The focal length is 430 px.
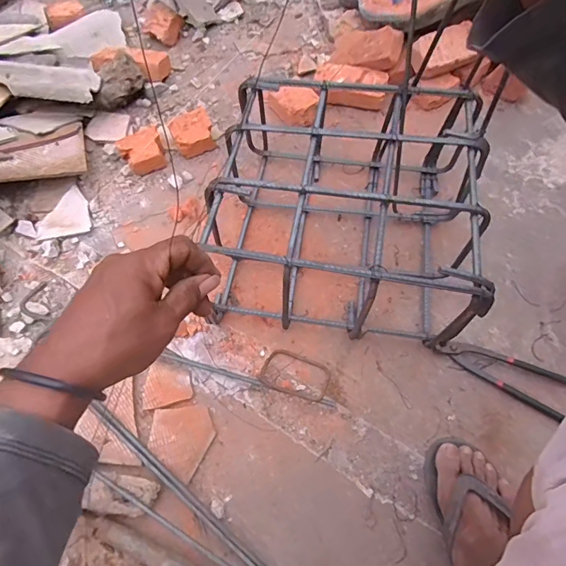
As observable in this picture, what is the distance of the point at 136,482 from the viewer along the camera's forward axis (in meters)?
0.598

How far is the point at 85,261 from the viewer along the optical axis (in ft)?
2.577

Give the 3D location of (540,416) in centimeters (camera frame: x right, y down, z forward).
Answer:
(38.1, 19.8, 63.2)

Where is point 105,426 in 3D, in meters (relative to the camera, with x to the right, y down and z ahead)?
(-0.269, 0.217, 0.646)

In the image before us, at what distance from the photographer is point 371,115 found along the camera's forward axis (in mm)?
940

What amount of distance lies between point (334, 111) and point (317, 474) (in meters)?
0.736

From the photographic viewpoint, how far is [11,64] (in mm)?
924

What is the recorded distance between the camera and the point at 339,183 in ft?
2.822

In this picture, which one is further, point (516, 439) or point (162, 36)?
point (162, 36)

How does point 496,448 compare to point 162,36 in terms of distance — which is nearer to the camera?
point 496,448

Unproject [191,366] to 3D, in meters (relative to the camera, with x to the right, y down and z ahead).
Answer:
(-0.147, 0.134, 0.684)

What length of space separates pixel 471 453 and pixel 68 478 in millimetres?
538

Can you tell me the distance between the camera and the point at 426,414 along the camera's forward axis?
0.652 metres

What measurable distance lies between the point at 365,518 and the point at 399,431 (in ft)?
0.427

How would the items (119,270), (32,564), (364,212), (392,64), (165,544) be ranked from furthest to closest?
(392,64) > (364,212) > (165,544) > (119,270) > (32,564)

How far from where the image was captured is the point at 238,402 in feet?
2.192

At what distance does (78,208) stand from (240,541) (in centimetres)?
65.0

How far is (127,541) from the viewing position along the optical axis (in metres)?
0.570

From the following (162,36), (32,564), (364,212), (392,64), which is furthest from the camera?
(162,36)

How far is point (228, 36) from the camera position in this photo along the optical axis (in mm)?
1047

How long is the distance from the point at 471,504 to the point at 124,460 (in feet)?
1.581

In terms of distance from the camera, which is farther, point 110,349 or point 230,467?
point 230,467

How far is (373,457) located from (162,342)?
457mm
